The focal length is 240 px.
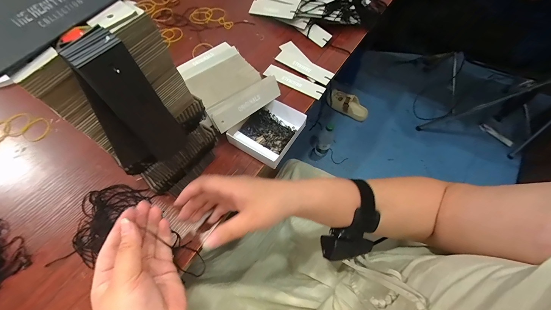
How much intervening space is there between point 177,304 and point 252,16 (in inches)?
23.31

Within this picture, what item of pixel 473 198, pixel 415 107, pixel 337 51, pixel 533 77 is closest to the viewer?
pixel 473 198

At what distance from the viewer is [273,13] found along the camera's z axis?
559 millimetres

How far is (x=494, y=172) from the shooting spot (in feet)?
3.82

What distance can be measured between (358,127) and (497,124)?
2.211 ft

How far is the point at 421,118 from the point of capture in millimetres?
1286

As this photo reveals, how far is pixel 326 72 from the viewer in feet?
1.59

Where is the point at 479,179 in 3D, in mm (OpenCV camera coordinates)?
(1014, 119, 1206)

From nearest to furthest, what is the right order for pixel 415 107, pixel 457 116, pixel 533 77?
pixel 533 77
pixel 457 116
pixel 415 107

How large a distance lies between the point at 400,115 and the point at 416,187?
113.7cm

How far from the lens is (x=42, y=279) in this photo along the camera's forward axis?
317 millimetres

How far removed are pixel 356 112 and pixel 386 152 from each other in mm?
270

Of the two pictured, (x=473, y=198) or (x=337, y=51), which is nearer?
(x=473, y=198)

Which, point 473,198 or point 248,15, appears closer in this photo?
point 473,198

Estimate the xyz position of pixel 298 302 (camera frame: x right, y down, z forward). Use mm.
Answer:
(34, 223, 368)

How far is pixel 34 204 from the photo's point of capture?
0.37 m

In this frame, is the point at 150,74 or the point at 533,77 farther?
the point at 533,77

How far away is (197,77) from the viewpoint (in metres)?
0.43

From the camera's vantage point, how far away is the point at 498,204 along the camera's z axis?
10.72 inches

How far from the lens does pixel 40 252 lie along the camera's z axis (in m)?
0.34

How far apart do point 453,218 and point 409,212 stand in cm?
5.0

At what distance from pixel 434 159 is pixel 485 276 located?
1.23 m

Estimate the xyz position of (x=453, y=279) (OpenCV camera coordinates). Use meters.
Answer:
(0.156, 0.109, 0.213)
